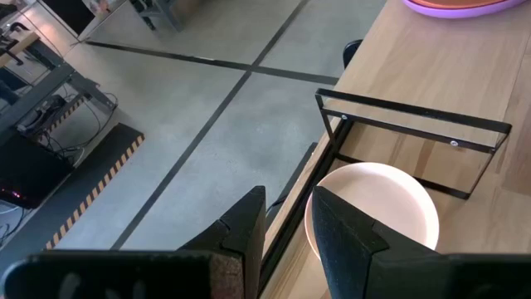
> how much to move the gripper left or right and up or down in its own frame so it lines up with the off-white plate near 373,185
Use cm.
Right by 16.4 cm / down by 14.7 cm.
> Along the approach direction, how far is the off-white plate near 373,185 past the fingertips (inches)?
11.8 in.
